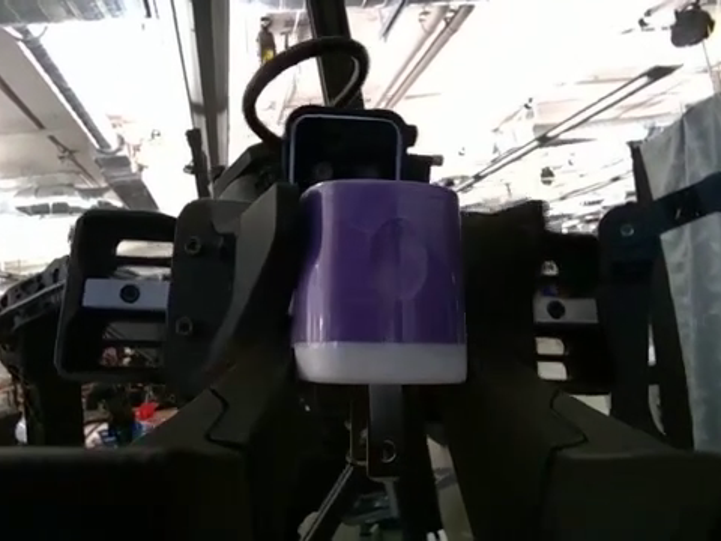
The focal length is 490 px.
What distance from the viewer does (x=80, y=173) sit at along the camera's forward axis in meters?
3.910

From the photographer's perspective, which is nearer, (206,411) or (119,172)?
(206,411)

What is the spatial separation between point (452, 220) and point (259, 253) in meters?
0.037

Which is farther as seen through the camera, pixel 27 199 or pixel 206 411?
pixel 27 199

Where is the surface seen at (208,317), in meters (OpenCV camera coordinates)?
(-0.046, 0.014, 0.142)

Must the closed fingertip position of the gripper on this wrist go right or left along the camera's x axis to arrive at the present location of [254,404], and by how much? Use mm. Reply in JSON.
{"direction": "left", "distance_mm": 17}

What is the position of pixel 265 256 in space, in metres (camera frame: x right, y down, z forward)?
(-0.018, -0.003, 0.090)

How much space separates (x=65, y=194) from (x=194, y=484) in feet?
15.726

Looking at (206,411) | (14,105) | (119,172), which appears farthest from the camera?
(119,172)

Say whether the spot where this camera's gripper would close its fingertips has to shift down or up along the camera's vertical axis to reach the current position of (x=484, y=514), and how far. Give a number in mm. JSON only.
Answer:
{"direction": "down", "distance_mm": 20}

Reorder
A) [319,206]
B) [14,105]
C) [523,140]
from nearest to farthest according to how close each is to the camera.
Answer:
[319,206] → [14,105] → [523,140]

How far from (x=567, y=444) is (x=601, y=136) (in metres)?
4.874

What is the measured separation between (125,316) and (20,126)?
411.9 centimetres

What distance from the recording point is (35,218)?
4140 mm

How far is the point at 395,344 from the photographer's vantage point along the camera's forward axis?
3.22 inches

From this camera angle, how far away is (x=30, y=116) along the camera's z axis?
10.701ft

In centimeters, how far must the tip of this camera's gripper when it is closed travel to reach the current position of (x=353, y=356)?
2.9

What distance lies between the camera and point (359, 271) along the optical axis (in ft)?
0.278

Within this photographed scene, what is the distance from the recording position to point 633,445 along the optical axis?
0.061 meters

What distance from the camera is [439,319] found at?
0.084m

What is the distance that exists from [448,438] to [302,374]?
33 millimetres

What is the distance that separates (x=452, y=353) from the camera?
8.3cm

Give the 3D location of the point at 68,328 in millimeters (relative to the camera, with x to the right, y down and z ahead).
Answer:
(-97, 19, 153)

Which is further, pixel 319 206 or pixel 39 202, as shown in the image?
pixel 39 202

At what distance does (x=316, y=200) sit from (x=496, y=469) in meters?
0.054

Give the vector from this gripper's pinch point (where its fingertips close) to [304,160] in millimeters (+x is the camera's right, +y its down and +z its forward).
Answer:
(-16, -48, 12)

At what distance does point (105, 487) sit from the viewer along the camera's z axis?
0.109ft
